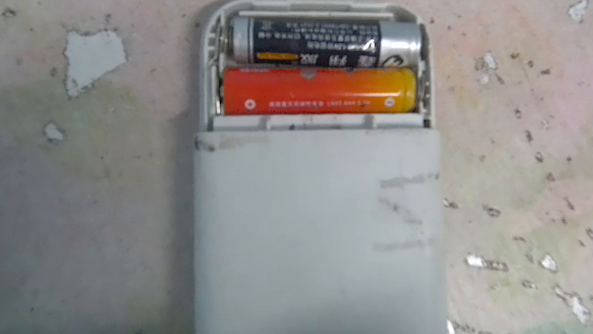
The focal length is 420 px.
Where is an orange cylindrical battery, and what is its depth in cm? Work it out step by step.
Pixel: (259, 91)
Opposite edges: (223, 91), (416, 91)
Size in pixels = 416 - 223 = 193 px
True size: about 4.1 cm
Depth = focal length * true size / size in pixels = 420 * 4.1 / 193 = 8.9 cm
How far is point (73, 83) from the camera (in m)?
0.096
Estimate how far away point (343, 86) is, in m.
0.089
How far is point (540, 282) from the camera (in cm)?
10.2
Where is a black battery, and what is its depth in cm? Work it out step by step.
Pixel: (334, 44)
Opposite edges: (228, 40), (422, 46)
Size in pixels = sqrt((422 - 228)^2 + (46 - 40)^2) = 194 px
True size: about 4.2 cm
Depth = focal length * true size / size in pixels = 420 * 4.2 / 194 = 9.1 cm
